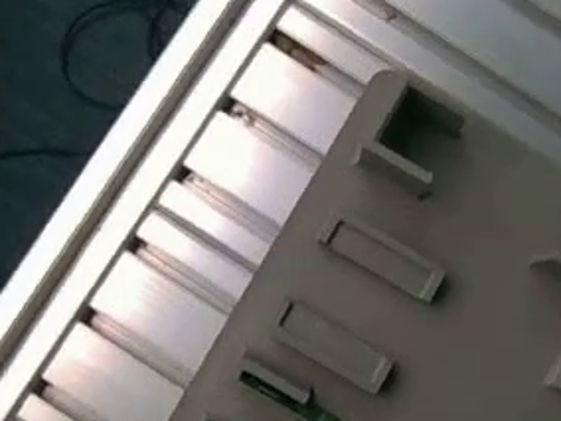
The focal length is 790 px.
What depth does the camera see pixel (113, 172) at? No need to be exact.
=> Its depth is about 15 inches.
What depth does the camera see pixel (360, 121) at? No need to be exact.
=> Its depth is about 15 inches.
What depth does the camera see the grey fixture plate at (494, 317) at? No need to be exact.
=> Its depth is about 14 inches.
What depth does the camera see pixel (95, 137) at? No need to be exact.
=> Its depth is about 49 inches.
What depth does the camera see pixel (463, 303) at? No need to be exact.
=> Its depth is about 14 inches.
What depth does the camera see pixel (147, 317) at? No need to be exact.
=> Its depth is about 15 inches.
